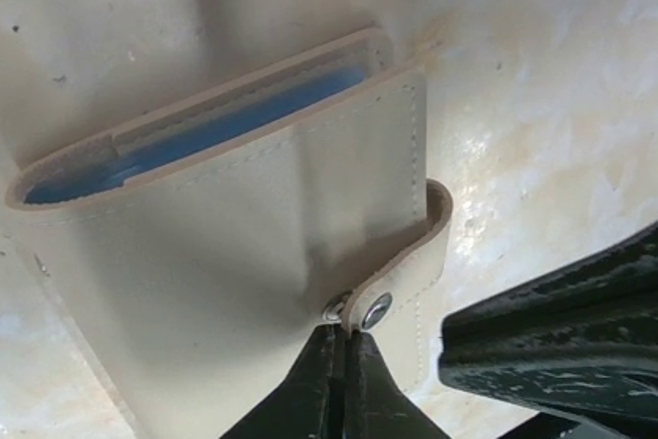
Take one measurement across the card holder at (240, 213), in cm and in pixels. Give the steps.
True span: about 8.3 cm
Edge pixels: (80, 329), (442, 186)
Span in the image = sqrt((442 - 80)^2 + (329 - 186)^2) = 389 px
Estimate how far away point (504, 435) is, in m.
0.317
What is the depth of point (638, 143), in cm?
21.4
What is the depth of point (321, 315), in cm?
15.0
